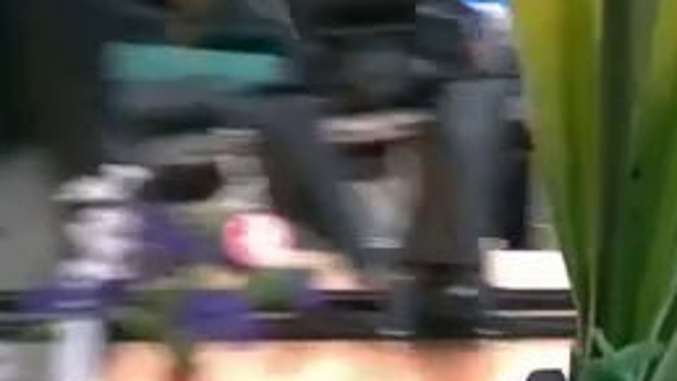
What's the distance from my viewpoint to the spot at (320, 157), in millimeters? 333 millimeters
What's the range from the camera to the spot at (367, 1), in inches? 13.1 inches
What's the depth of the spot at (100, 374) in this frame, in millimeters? 937 millimeters
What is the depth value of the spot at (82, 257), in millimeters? 643 millimeters
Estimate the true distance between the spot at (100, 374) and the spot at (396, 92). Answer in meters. 0.690 meters
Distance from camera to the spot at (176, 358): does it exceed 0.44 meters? Yes
